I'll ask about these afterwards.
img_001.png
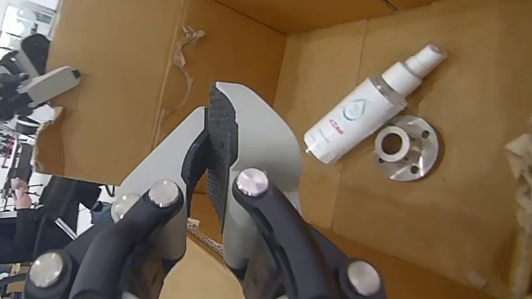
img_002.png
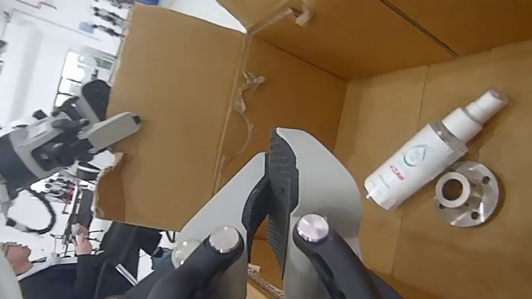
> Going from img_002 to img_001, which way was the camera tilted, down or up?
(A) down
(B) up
A
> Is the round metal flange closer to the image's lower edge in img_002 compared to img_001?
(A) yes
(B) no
A
